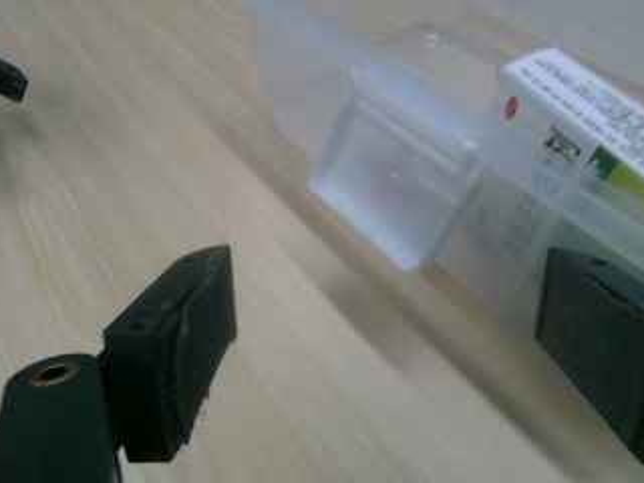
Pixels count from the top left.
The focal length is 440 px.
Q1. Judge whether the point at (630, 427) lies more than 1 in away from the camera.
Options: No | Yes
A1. Yes

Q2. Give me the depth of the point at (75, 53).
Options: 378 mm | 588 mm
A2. 378 mm

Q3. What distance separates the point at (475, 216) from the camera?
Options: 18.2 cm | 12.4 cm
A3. 18.2 cm

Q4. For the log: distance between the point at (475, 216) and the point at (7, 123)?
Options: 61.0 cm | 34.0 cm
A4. 34.0 cm

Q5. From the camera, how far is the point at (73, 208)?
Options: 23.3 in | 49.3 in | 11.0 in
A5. 11.0 in

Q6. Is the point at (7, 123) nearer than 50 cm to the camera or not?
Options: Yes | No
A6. Yes

